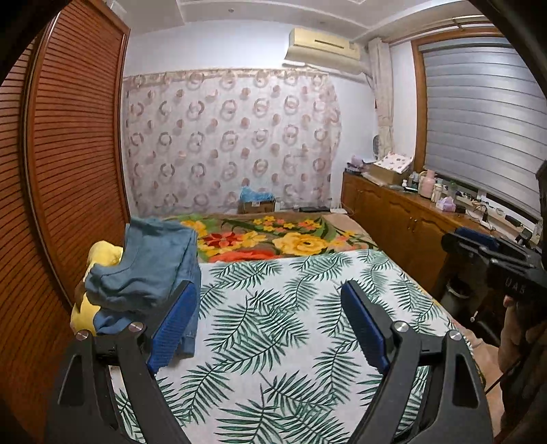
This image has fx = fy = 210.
1. Tell me the distance from the camera to the palm-leaf bed cover at 273,335.
A: 331 millimeters
B: 159 millimeters
A
2. Tell me the distance from the camera to the cardboard box at 256,204.
A: 838 millimeters
B: 560 millimeters
C: 1254 millimeters
D: 1877 millimeters
D
3. Tell me the distance from the camera to the yellow plush toy at 102,252.
A: 997 millimeters
B: 4033 millimeters
C: 496 millimeters
D: 2006 millimeters
C
4. Tell me the distance from the camera to the cluttered wooden sideboard at 392,218.
A: 684 millimeters
B: 2310 millimeters
C: 1026 millimeters
D: 1539 millimeters
D
5. Tell me the distance from the camera to the floral blanket at 273,239.
A: 1185 millimeters
B: 1968 millimeters
A
6. Tell me the distance from the camera to the spot at pixel 239,269.
A: 496 millimeters
B: 721 millimeters
A
